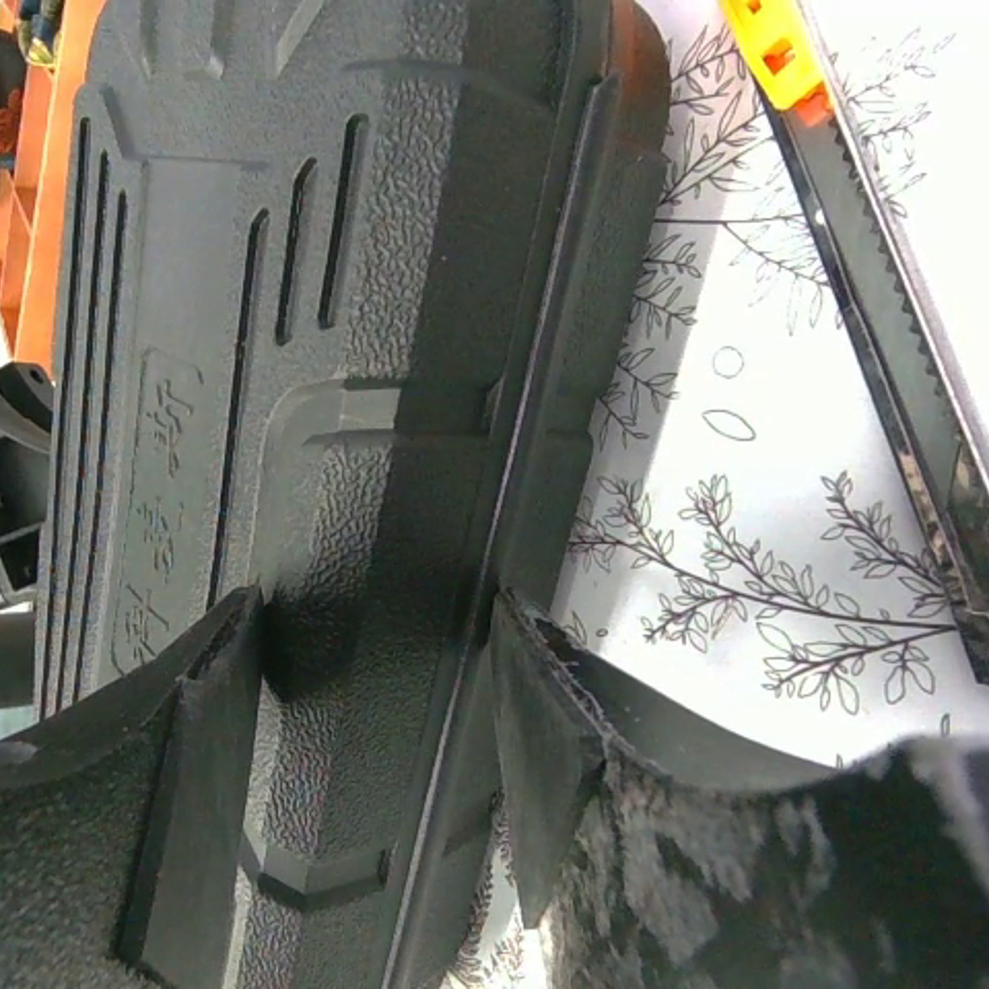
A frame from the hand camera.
(1) In this picture, how far from the camera is the black tool case at (361, 217)? Use a full sentence.
Solution: From the look of it, the black tool case at (361, 217) is 11.5 centimeters from the camera.
(2) The gripper needs to line up with the black tool case at (361, 217); what side-to-side move does that take? Use a full sentence.
Solution: The lateral move that lines the hand up with the black tool case at (361, 217) is 0.3 centimeters to the left.
